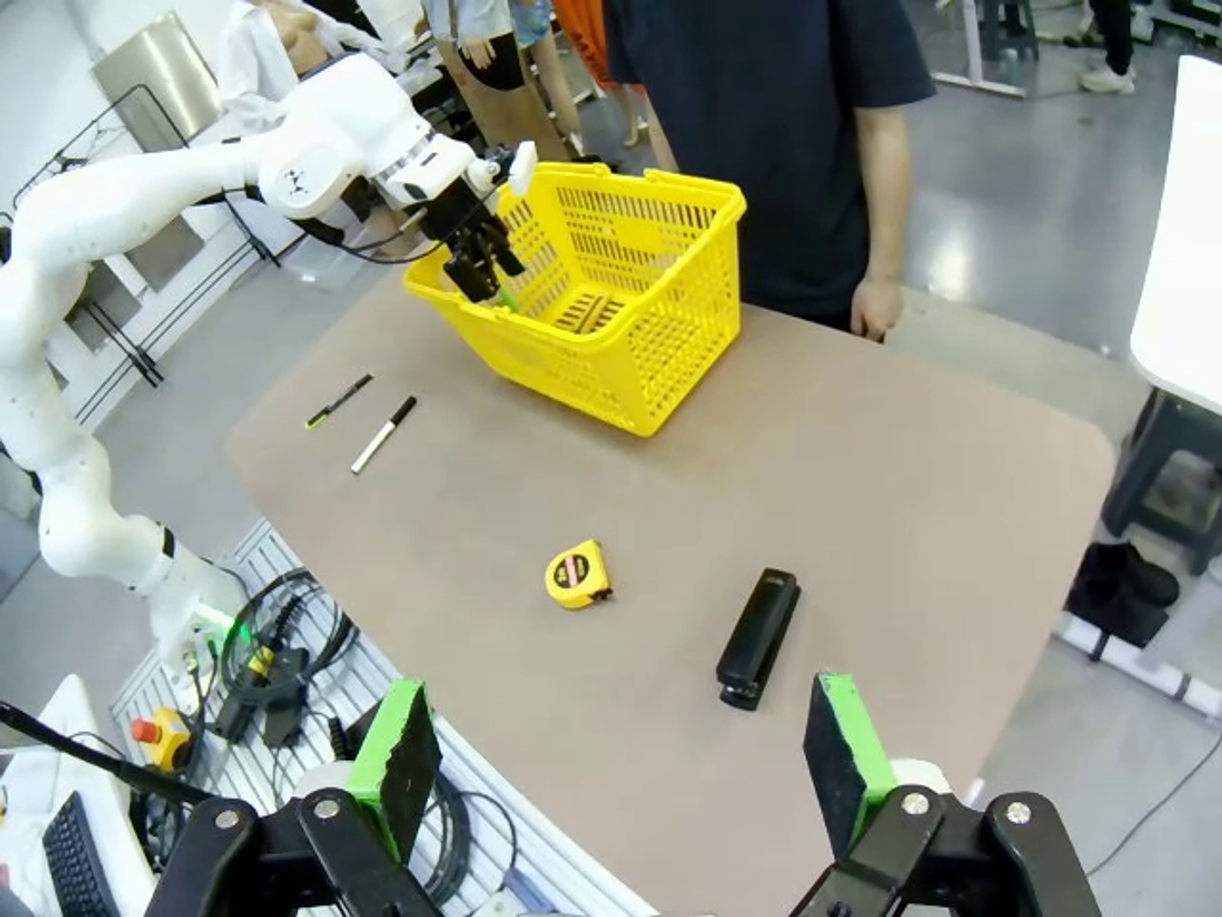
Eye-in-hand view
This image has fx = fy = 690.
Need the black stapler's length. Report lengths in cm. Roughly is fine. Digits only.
12
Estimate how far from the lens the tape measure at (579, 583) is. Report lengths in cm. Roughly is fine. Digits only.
66
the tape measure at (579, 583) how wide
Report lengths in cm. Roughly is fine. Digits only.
6
